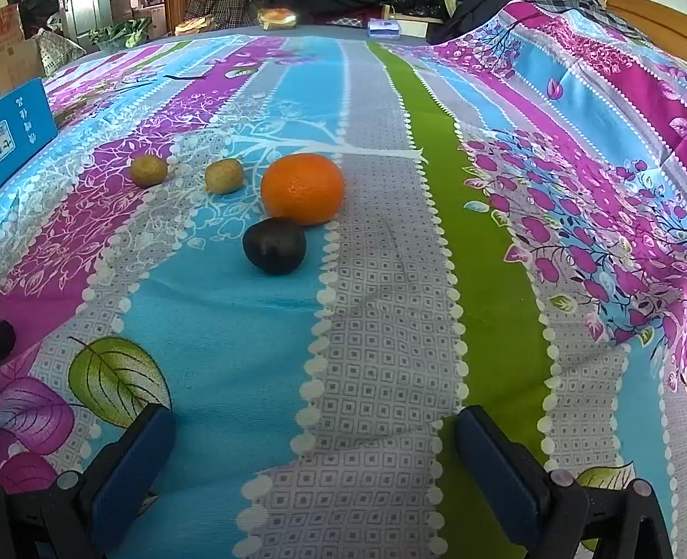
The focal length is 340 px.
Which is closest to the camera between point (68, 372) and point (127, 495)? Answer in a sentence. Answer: The nearer to the camera, of point (68, 372) and point (127, 495), is point (127, 495).
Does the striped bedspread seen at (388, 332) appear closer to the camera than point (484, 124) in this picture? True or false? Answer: True.
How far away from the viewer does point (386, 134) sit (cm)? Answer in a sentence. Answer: In this image, the depth of point (386, 134) is roughly 24.7 centimeters.
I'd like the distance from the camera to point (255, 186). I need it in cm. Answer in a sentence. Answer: The camera sees point (255, 186) at a depth of 18.7 centimeters.
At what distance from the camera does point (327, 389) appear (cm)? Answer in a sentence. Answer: From the lens, point (327, 389) is about 10.7 centimeters away.
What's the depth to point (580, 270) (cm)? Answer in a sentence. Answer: Measured from the camera, point (580, 270) is 16.5 centimeters away.
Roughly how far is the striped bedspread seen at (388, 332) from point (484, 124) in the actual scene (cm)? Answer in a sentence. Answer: distance from the striped bedspread seen at (388, 332) to point (484, 124) is roughly 28.6 centimeters
